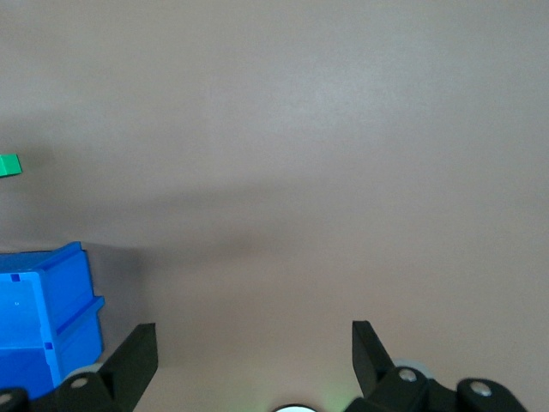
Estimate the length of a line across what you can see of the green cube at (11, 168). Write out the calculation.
Real span ≈ 4.0 cm
Edges: (11, 154), (11, 176)
Span in pixels = 176 - 154 = 22 px
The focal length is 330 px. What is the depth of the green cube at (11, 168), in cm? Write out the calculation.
Depth = focal length · real span / span in pixels = 330 · 4.0 / 22 = 60.0 cm
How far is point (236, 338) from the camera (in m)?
0.665
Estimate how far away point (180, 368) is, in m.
0.685
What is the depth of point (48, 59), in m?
0.568
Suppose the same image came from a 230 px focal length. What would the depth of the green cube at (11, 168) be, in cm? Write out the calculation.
Depth = focal length · real span / span in pixels = 230 · 4.0 / 22 = 41.8 cm
